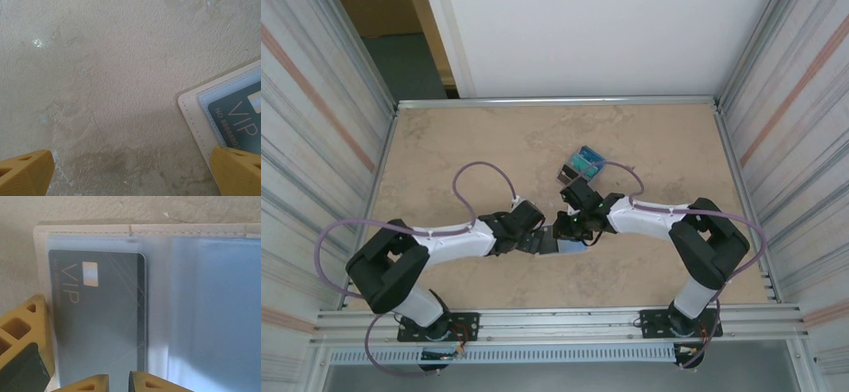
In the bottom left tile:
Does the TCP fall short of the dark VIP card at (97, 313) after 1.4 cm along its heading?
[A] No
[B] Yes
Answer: [B] Yes
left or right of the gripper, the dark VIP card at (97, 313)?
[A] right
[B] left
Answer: [B] left
